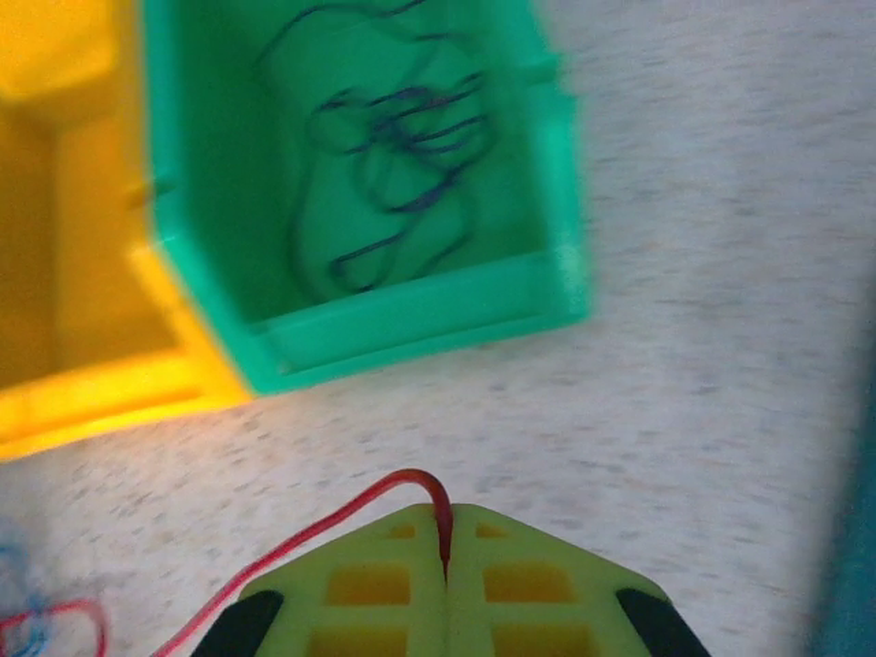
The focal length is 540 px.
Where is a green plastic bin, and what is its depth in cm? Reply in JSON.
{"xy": [236, 160], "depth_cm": 19.4}
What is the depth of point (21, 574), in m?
0.227
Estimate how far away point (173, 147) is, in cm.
15.9
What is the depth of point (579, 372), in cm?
19.9
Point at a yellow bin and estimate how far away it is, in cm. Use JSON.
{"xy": [107, 349], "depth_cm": 23.7}
